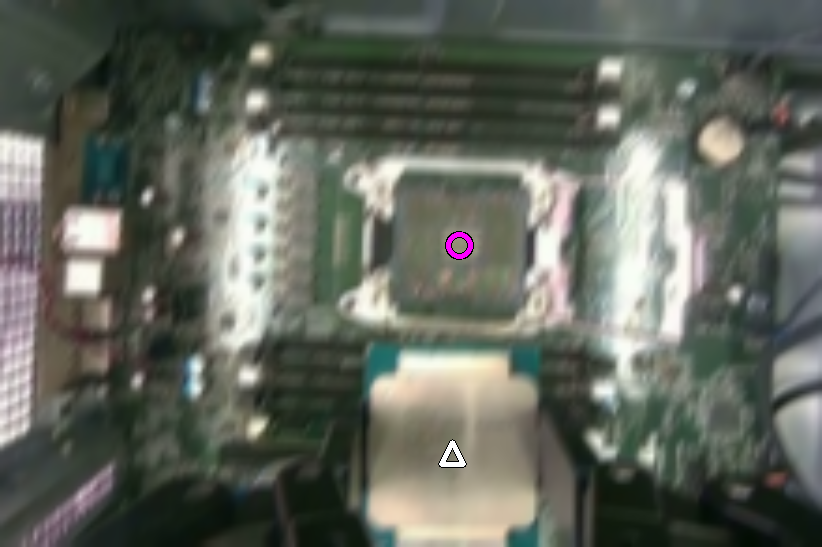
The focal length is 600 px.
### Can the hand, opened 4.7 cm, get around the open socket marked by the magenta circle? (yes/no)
no

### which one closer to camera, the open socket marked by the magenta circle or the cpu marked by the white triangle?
the cpu

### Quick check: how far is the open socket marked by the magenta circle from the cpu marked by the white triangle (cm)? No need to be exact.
13 cm

